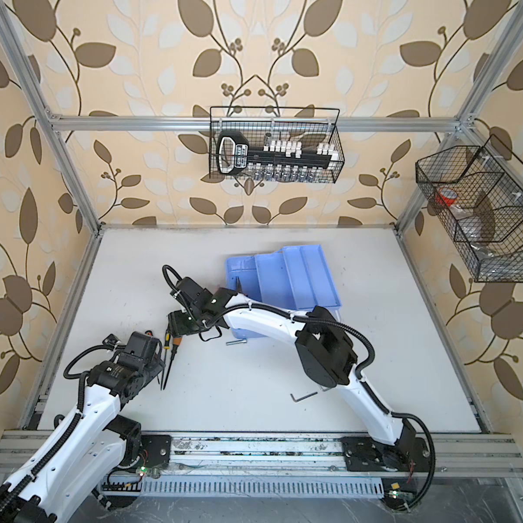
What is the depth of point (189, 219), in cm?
123.3
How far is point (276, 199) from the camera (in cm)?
117.0
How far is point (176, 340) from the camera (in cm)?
92.9
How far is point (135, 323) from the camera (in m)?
0.980
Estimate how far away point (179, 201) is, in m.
1.176
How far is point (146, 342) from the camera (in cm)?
65.8
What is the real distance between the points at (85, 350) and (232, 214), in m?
0.704
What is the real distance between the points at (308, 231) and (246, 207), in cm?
25.2
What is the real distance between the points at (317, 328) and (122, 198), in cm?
86.2
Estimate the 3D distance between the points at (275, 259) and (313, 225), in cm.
33.3
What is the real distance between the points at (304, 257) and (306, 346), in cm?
47.1
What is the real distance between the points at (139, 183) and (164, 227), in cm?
19.8
